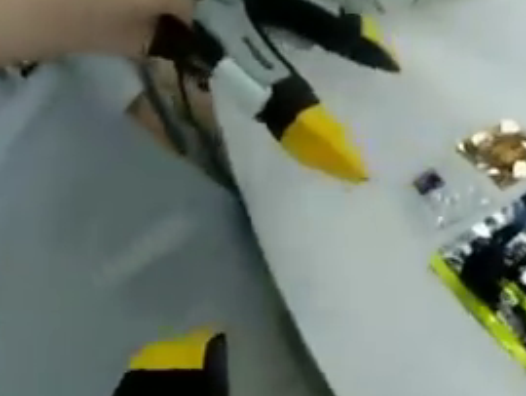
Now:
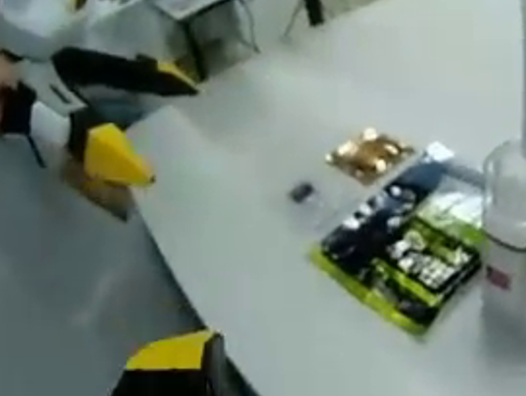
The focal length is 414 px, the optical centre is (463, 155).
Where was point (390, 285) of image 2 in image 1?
[518, 313]
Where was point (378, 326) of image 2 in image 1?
[497, 357]
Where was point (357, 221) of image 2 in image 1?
[488, 229]
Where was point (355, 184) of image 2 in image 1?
[489, 184]
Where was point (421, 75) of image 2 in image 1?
out of view
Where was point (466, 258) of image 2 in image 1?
out of view
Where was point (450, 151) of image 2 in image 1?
out of view
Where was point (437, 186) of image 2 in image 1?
out of view
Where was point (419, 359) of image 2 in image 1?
out of view
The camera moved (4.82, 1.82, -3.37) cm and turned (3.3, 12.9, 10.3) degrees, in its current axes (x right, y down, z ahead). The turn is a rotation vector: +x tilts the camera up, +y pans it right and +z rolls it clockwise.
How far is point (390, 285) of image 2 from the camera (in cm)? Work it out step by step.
In image 1: (518, 313)
Lens distortion: too large to triangulate
Estimated depth ≈ 26.9 cm
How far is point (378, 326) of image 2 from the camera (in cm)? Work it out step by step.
In image 1: (497, 357)
Lens distortion: too large to triangulate
Estimated depth ≈ 24.7 cm
